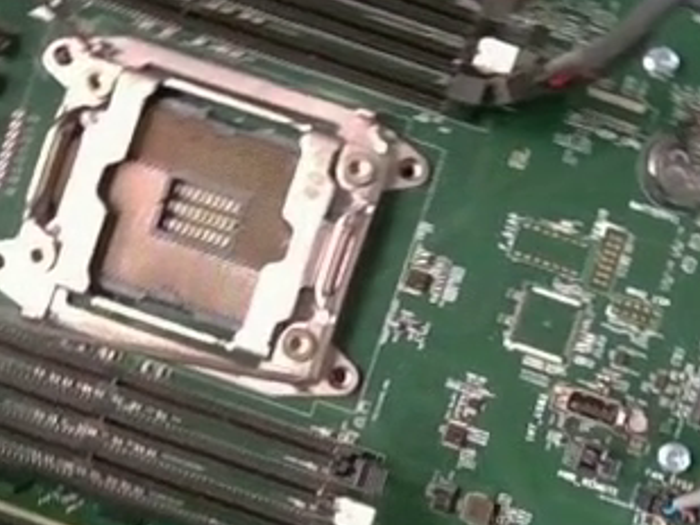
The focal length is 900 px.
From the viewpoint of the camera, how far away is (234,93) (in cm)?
23.3

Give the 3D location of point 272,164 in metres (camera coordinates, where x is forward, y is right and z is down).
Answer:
(0.230, -0.019, -0.025)

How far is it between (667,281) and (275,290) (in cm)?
10.0

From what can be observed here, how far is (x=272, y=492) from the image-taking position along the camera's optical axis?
22.3 cm

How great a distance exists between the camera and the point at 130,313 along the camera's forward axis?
0.23 metres

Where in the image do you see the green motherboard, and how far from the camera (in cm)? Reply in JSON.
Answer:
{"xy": [562, 302], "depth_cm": 22.7}

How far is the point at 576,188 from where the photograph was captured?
9.04 inches

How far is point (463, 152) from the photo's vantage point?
0.759 feet

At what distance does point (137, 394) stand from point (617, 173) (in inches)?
5.32

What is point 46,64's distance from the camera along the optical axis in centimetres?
23.7

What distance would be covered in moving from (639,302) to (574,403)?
3.4 centimetres

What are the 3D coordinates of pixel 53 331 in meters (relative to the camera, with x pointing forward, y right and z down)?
(0.232, -0.077, 0.018)

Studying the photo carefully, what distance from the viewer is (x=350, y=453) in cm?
21.5

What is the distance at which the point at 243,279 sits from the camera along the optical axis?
0.23m
